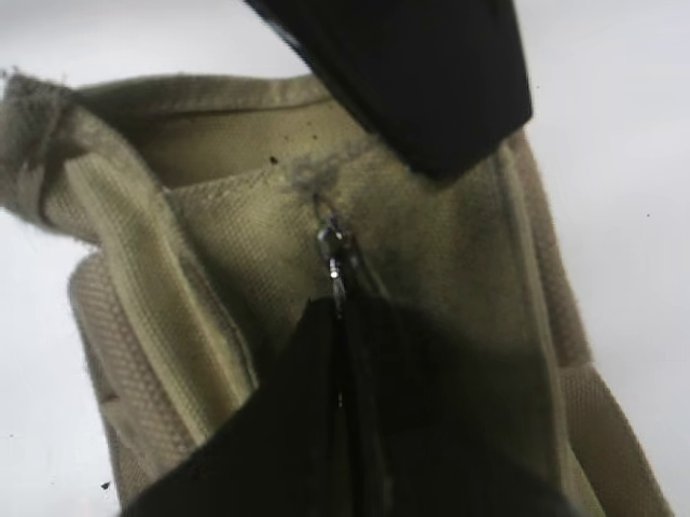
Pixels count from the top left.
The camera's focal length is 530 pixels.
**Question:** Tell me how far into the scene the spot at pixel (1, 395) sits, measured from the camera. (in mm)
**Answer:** The spot at pixel (1, 395) is at a depth of 282 mm.

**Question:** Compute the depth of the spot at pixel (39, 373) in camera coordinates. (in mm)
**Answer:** The image puts the spot at pixel (39, 373) at a depth of 286 mm.

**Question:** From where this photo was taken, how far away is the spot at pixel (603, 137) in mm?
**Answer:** Measured from the camera, the spot at pixel (603, 137) is 317 mm away.

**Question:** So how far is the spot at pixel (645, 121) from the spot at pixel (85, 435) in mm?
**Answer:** distance from the spot at pixel (645, 121) to the spot at pixel (85, 435) is roughly 364 mm

